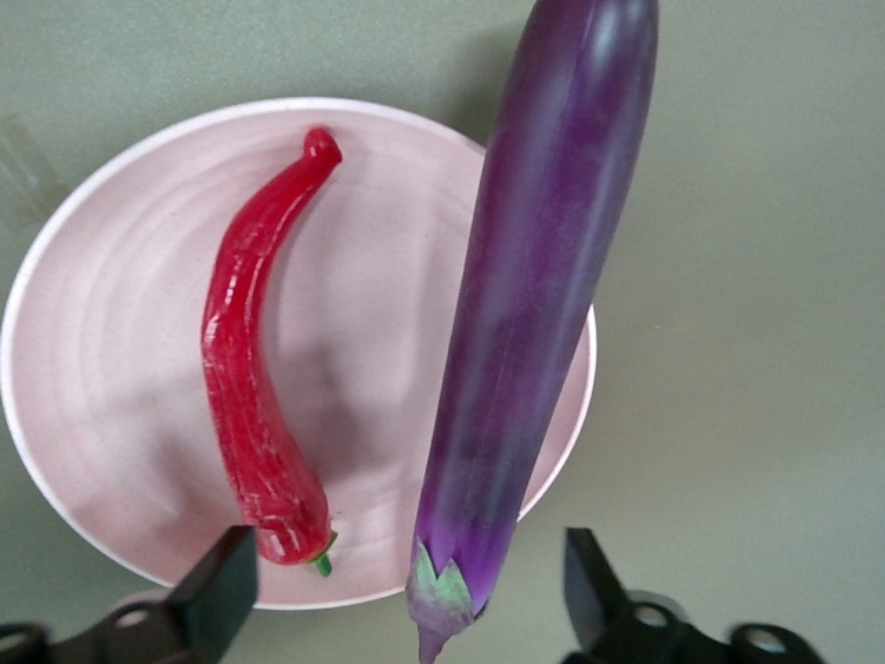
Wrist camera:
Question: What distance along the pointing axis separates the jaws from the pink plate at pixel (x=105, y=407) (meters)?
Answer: 0.022 m.

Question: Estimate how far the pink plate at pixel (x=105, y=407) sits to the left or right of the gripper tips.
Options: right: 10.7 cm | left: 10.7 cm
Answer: left: 10.7 cm

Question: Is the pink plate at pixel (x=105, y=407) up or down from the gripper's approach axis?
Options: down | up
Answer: up

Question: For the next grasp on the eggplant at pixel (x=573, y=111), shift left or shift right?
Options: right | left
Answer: right

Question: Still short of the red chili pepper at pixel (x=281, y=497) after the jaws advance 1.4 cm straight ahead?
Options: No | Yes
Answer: Yes

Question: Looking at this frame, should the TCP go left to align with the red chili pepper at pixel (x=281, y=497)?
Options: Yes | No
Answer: Yes

